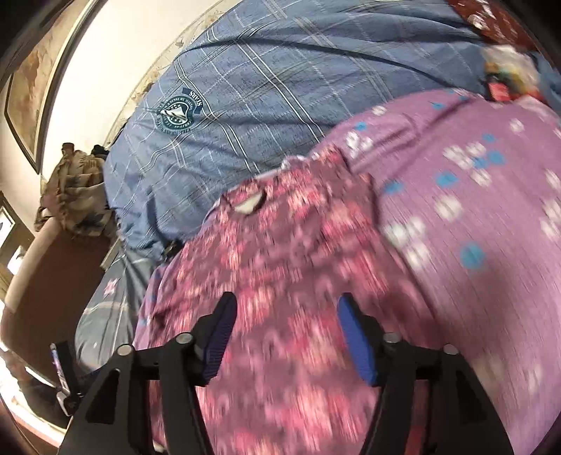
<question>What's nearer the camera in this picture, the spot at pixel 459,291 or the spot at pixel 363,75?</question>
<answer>That's the spot at pixel 459,291.</answer>
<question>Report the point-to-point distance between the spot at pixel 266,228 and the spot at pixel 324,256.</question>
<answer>Roughly 11.5 cm in a straight line.</answer>
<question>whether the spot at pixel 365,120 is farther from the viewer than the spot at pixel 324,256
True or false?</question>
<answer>true</answer>
